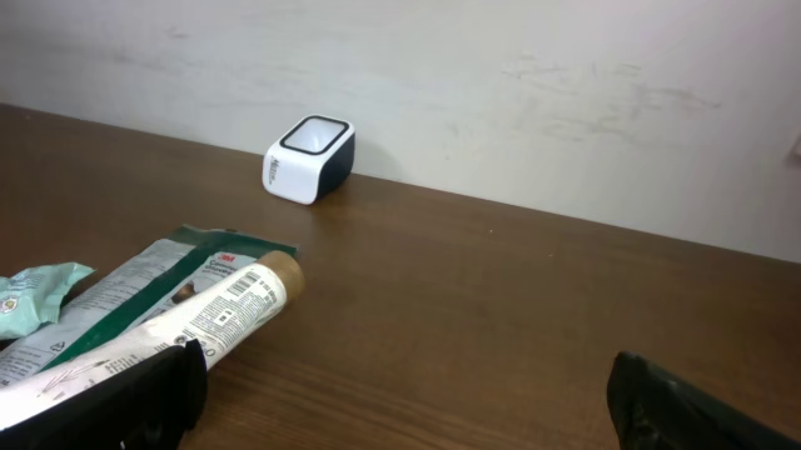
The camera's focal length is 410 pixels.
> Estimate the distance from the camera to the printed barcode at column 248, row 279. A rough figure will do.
324 millimetres.
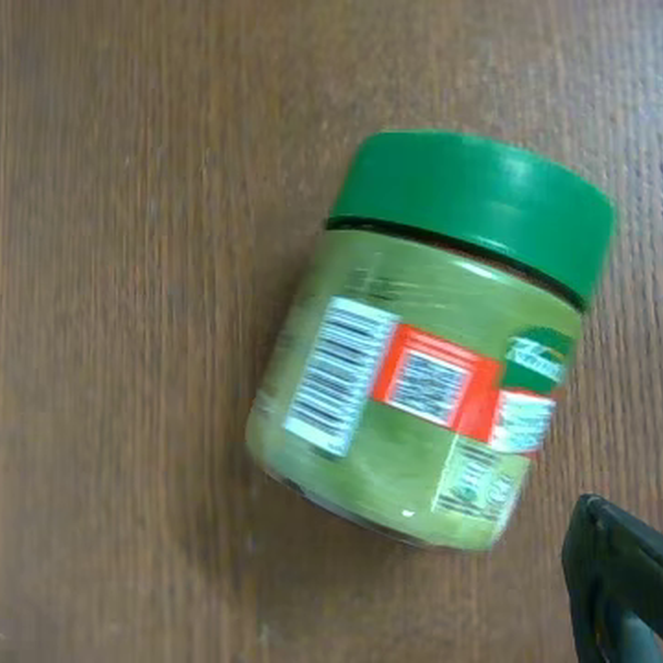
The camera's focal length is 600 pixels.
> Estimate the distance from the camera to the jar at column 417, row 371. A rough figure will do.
120 millimetres.
